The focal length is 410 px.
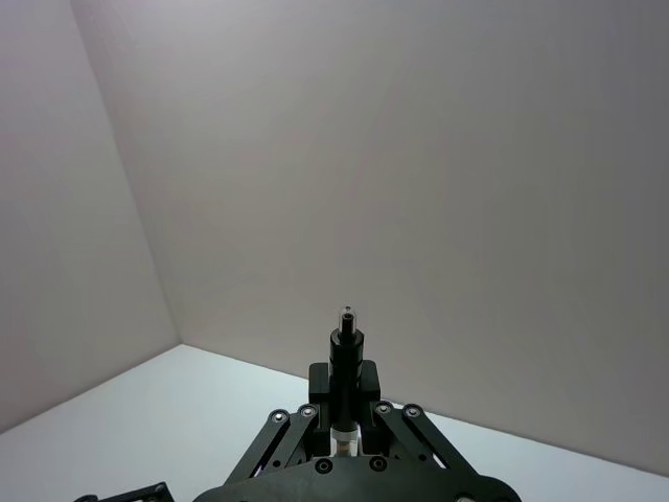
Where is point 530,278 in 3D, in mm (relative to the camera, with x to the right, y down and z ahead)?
(206, 28, 425)

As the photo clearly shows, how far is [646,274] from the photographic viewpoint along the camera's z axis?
0.358 m

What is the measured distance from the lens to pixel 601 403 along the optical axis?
0.418 metres

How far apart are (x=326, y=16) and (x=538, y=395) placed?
49.5 centimetres

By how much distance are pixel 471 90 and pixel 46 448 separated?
32.28 inches

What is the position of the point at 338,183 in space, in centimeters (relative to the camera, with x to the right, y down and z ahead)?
(0.8, -8.9, 54.2)

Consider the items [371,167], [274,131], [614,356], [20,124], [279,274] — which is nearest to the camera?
[614,356]

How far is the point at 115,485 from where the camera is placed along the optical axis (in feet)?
1.788

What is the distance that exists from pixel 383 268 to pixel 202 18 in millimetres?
447

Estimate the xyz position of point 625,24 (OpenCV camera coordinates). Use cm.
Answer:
(22.6, -17.5, 31.5)

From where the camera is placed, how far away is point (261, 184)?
2.075ft

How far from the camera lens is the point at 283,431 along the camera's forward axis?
0.136m

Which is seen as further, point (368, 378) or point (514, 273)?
point (514, 273)

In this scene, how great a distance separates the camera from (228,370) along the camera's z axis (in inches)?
31.14

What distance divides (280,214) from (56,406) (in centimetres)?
60.4

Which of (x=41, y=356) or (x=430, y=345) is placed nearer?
(x=430, y=345)

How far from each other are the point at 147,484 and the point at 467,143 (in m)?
0.575

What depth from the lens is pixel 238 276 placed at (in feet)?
2.460

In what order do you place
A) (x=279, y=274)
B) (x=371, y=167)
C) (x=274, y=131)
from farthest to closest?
(x=279, y=274) → (x=274, y=131) → (x=371, y=167)

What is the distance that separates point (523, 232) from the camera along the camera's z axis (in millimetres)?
415

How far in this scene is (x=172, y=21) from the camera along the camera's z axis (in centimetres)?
63.8

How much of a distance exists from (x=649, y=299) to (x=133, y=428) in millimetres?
721

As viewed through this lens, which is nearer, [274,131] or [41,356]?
[274,131]
